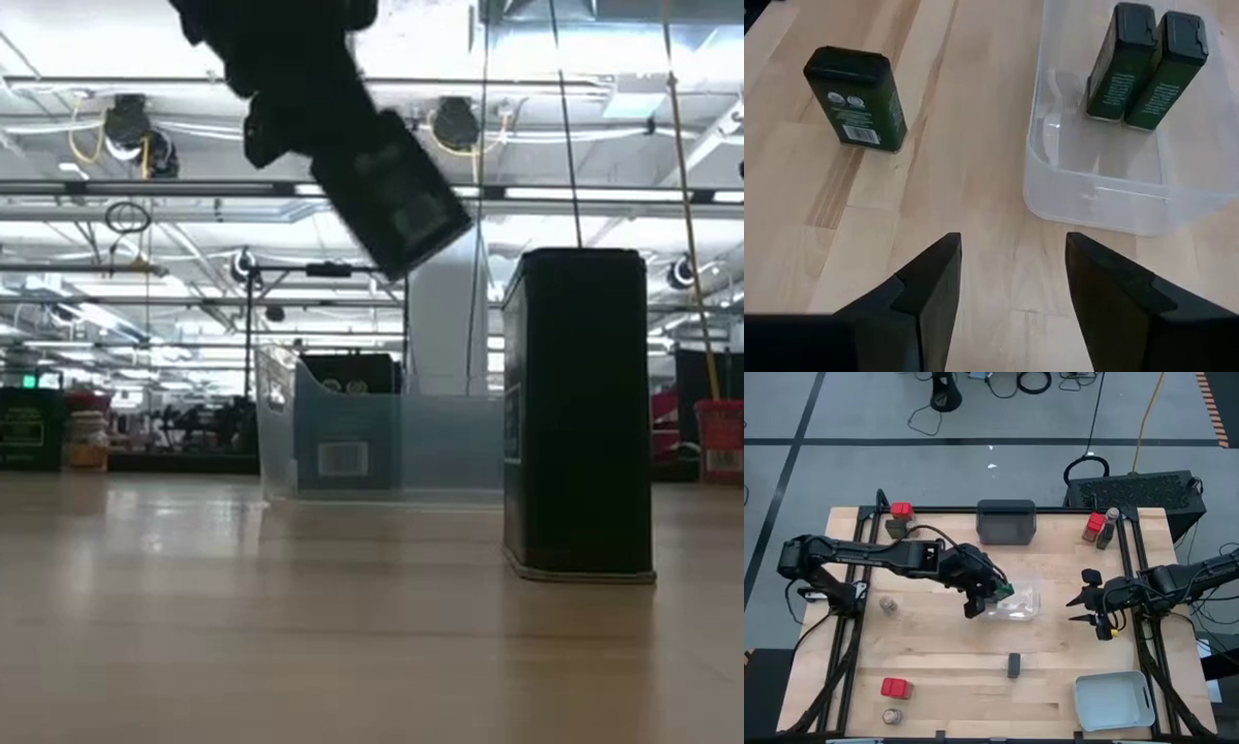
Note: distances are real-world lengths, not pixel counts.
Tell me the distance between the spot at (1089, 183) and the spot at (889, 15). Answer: My estimate is 33.0 cm.
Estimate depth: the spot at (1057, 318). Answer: That's 23.2 cm.
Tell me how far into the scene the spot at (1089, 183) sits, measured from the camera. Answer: Around 21.4 cm.
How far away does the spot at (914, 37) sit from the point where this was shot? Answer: 37.8 cm.
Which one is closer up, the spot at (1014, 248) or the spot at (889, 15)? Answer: Looks like the spot at (1014, 248).
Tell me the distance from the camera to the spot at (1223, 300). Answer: That's 24.4 cm.
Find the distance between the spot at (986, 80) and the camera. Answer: 34.8 cm or so.
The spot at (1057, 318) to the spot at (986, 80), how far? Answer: approx 23.8 cm
